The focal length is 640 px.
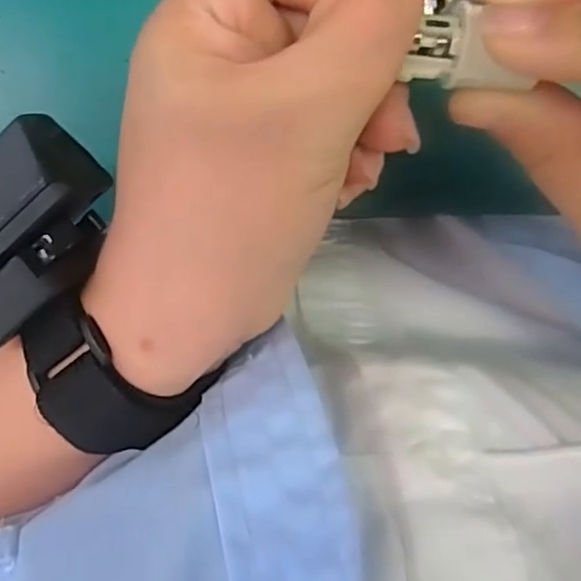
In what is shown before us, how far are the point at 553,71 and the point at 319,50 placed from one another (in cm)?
4.8

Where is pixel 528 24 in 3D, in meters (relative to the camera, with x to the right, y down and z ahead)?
(0.048, -0.055, 0.139)

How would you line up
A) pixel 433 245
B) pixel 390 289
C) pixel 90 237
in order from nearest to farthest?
pixel 90 237, pixel 390 289, pixel 433 245

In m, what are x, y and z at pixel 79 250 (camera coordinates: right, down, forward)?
(-0.055, -0.010, 0.159)

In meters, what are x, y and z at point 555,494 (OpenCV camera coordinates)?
(0.059, 0.046, 0.174)

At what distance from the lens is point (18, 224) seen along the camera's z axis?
149 mm

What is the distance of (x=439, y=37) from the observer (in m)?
0.150

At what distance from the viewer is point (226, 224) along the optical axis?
0.481 ft

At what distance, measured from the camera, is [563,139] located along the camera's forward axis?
16.4 cm

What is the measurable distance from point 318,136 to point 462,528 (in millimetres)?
93

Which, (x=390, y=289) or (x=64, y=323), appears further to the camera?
(x=390, y=289)

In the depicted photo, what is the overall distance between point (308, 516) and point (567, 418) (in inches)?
3.17

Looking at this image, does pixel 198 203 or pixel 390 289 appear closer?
pixel 198 203

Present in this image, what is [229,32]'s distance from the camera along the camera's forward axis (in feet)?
0.481

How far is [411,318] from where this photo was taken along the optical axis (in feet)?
0.884

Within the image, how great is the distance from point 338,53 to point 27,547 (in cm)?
13.8

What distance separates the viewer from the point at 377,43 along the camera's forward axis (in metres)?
0.138

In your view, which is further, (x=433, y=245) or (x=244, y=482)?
(x=433, y=245)

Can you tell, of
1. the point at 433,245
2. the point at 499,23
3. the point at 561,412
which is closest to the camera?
the point at 499,23

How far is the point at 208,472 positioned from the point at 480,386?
8.3 cm

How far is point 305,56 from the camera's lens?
5.39 inches

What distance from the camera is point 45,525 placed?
0.526ft
